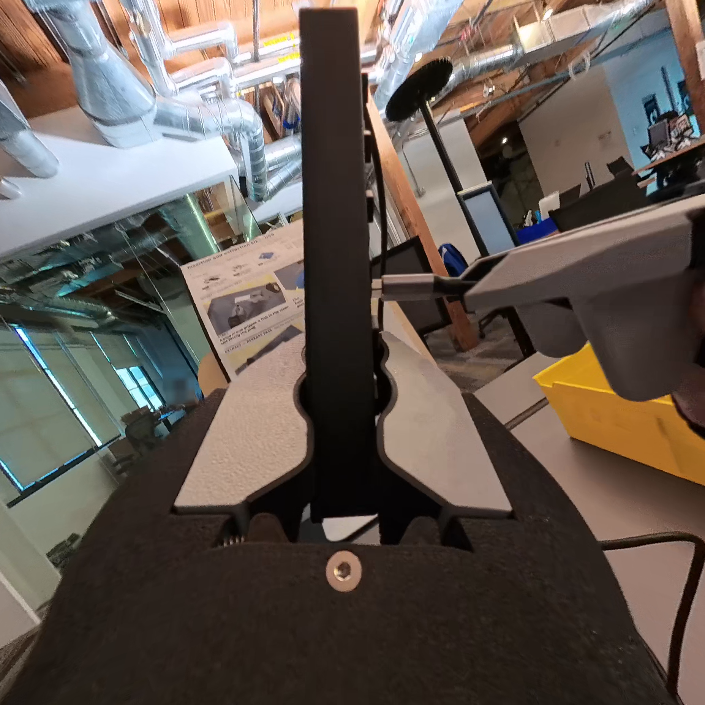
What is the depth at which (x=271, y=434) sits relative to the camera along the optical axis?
7.8cm

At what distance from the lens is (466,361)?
2.978m

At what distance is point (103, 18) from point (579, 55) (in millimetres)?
6507

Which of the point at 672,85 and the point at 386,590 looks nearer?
the point at 386,590

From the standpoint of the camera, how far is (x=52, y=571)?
95.71 inches

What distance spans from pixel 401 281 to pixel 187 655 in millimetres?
115

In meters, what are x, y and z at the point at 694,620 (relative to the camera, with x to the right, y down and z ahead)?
(0.248, 0.194, 0.222)

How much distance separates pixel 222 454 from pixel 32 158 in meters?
3.121

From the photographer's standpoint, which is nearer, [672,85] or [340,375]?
[340,375]

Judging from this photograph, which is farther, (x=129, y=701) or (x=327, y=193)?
(x=327, y=193)

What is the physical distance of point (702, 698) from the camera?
19.0 cm

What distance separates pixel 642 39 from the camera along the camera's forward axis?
4.962m

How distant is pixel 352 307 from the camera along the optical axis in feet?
0.313

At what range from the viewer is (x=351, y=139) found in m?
0.100

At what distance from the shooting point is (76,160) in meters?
2.231

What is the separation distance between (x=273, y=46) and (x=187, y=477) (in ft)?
11.337

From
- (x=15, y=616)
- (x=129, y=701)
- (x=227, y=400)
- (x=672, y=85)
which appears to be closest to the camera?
(x=129, y=701)

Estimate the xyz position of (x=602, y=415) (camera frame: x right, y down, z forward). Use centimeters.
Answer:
(29.4, 7.4, 36.3)

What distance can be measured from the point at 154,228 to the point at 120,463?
2.950 m

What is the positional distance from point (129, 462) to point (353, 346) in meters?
4.745

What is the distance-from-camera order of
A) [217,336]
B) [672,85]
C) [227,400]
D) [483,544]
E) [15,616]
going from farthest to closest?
[672,85], [15,616], [217,336], [227,400], [483,544]

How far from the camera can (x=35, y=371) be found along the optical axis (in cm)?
407.7

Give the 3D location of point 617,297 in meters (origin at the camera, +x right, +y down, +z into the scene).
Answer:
(0.080, -0.016, 0.094)
